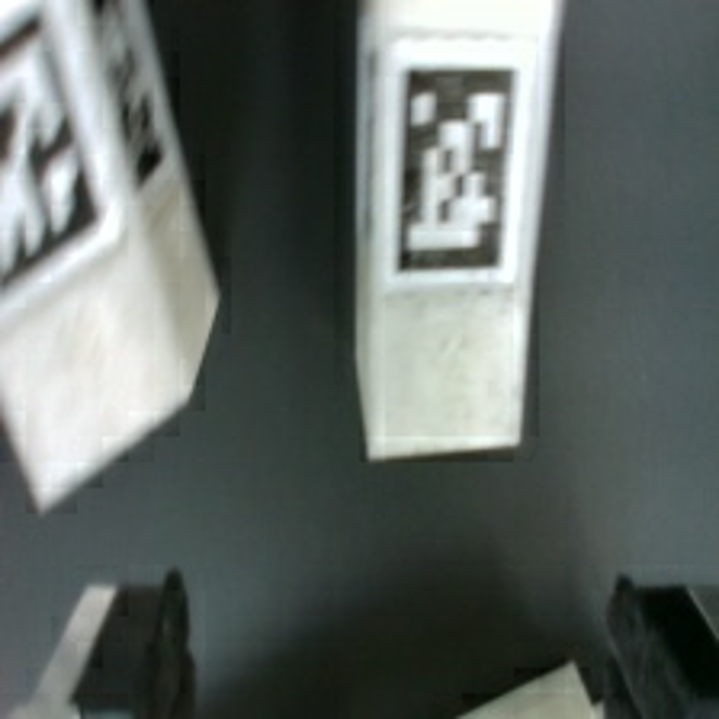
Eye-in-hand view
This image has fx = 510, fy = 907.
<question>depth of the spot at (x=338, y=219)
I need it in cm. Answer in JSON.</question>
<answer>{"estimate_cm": 12.0}</answer>
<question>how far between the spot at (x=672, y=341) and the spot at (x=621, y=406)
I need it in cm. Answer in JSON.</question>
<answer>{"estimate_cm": 1.6}</answer>
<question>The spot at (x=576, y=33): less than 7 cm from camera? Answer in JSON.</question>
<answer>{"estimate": false}</answer>
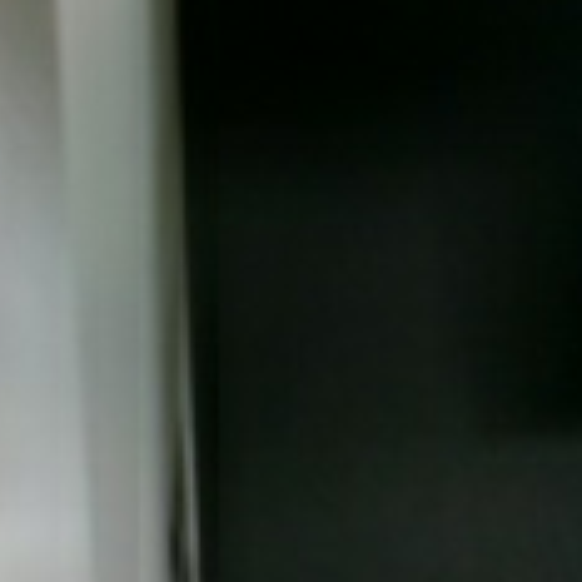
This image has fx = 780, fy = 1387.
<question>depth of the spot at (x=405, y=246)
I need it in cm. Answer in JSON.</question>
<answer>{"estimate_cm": 9.1}</answer>
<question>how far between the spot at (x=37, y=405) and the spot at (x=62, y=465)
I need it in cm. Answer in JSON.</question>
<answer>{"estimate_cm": 0.5}</answer>
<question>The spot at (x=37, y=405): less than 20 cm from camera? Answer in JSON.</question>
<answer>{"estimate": true}</answer>
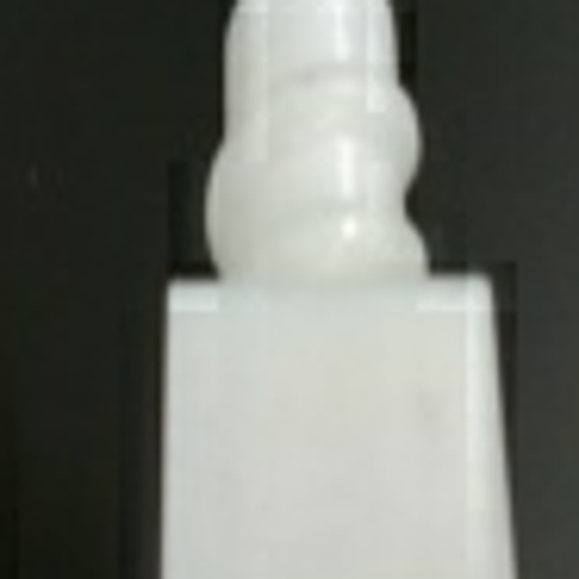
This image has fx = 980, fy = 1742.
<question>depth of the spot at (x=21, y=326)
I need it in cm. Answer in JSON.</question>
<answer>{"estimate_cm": 18.3}</answer>
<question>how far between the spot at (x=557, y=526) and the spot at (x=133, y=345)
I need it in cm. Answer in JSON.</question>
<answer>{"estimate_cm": 7.9}</answer>
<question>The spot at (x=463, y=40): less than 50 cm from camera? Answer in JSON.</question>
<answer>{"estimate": true}</answer>
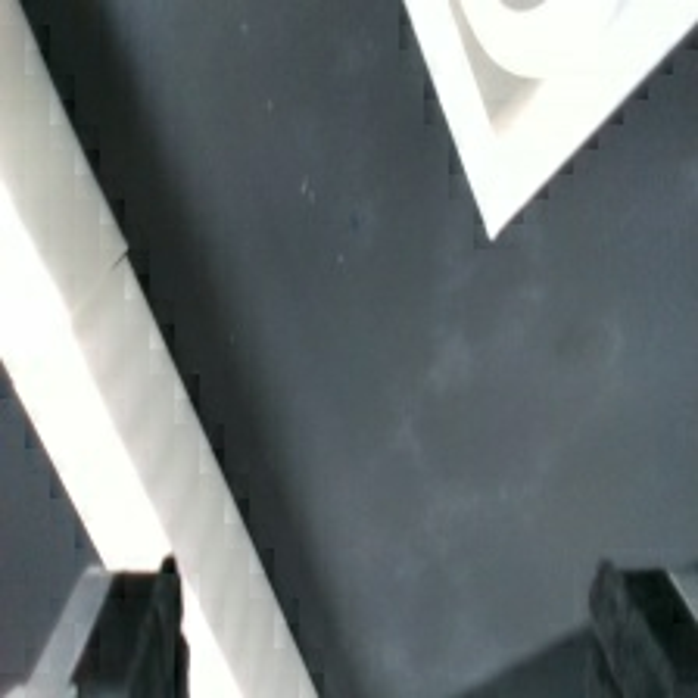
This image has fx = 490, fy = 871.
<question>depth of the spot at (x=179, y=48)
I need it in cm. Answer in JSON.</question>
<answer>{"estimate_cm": 13.3}</answer>
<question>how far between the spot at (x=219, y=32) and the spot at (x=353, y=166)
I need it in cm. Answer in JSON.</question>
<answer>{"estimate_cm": 4.1}</answer>
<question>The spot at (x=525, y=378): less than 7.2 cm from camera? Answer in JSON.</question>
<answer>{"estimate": false}</answer>
